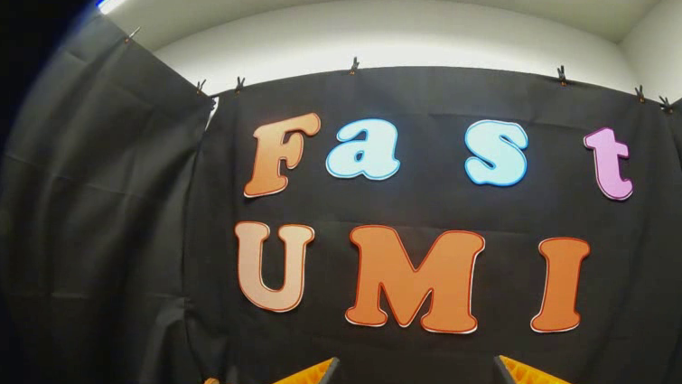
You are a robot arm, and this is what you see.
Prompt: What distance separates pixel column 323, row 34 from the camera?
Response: Roughly 1.194 metres.

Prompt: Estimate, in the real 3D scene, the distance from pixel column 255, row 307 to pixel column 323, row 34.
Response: Roughly 1.293 metres.

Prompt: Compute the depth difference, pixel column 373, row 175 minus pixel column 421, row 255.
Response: Roughly 0.116 metres.

